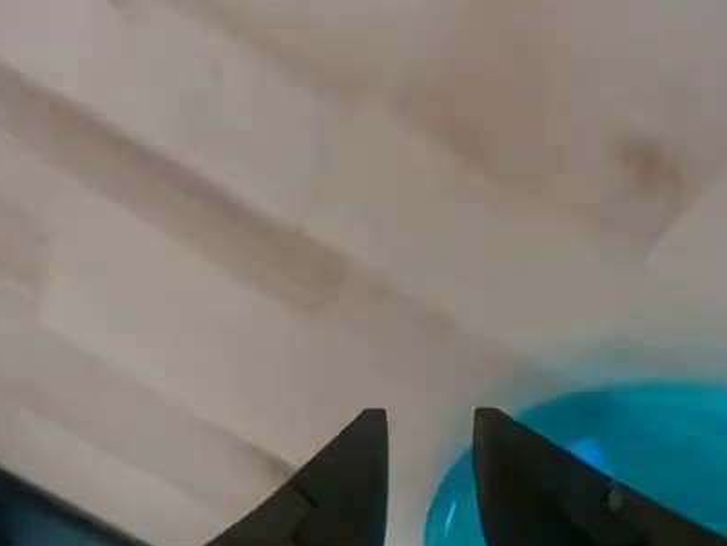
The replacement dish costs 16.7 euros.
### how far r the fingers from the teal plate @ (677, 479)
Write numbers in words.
One hundred fifty millimetres.

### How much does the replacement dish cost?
16.7 euros

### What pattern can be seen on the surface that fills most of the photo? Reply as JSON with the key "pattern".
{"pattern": "wood grain"}

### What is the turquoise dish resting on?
A pale wooden surface

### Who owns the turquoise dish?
The photo can't show who owns the dish, so I can't tell.

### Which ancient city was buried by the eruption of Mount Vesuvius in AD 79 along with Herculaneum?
Pompeii was buried by that eruption along with Herculaneum.

